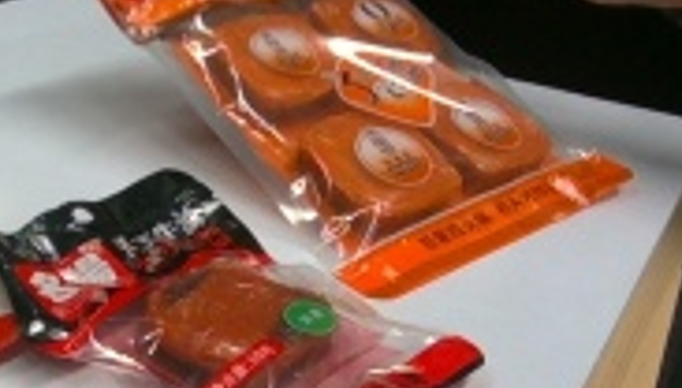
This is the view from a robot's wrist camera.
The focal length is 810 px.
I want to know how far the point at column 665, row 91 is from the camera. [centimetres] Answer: About 108.9 cm
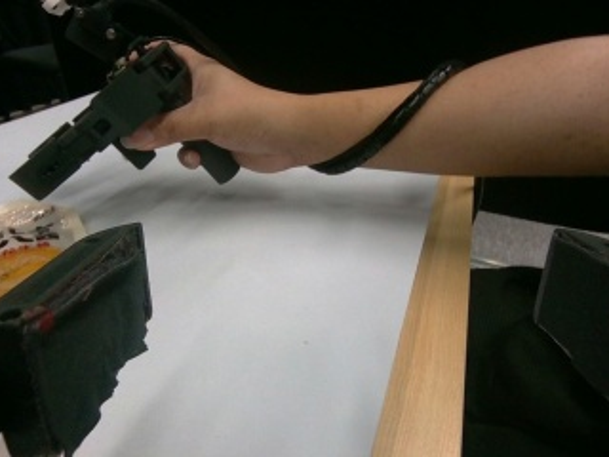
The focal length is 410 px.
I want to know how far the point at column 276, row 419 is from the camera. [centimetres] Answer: About 19.3 cm
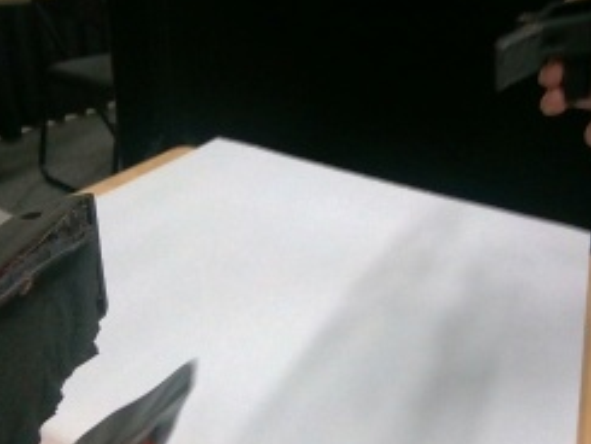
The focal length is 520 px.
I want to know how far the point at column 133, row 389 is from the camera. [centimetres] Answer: About 34.5 cm
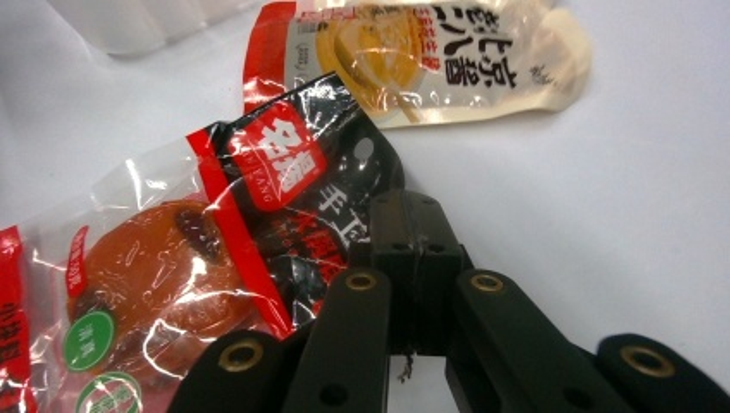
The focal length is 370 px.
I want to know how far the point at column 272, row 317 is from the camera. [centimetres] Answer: About 10.1 cm
